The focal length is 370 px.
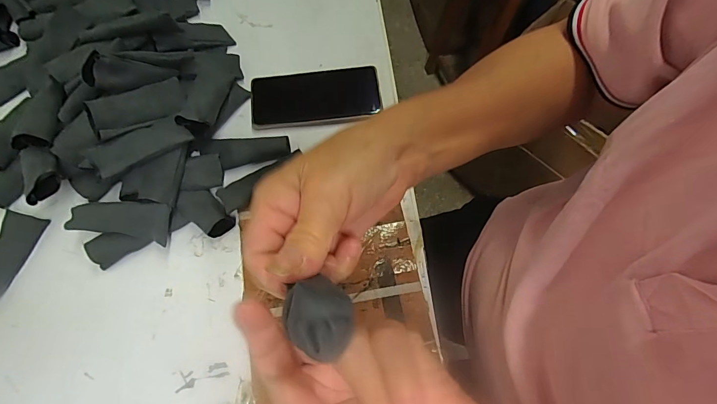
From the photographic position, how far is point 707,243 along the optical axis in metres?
0.175

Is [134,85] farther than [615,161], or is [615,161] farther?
[134,85]

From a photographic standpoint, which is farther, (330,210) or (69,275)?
(69,275)

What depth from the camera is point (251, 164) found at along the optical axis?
42.6cm

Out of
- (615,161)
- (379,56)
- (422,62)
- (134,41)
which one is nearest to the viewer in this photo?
(615,161)

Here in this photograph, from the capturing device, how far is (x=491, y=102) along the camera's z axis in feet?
0.823

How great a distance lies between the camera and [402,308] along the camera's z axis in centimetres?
36.5

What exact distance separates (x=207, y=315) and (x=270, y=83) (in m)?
0.293

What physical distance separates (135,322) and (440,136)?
0.352 m

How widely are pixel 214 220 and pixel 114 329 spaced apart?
14.9cm

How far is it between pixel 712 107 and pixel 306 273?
20.8 centimetres

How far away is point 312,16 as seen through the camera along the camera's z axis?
537 mm

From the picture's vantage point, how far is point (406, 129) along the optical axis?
0.707ft

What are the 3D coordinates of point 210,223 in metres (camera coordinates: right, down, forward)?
(-0.153, 0.022, 0.375)

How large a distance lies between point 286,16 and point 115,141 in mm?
298

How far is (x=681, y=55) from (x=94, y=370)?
522mm

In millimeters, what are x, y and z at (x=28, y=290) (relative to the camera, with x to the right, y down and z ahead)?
(-350, 93, 377)

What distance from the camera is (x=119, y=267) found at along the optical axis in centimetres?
38.4

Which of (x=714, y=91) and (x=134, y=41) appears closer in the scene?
(x=714, y=91)

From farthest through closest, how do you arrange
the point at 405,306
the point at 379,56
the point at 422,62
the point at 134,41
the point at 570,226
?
1. the point at 422,62
2. the point at 379,56
3. the point at 134,41
4. the point at 405,306
5. the point at 570,226

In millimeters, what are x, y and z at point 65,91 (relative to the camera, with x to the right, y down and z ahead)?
(-327, -122, 403)

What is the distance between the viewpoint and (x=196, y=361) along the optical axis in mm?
354

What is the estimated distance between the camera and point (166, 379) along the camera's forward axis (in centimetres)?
34.7
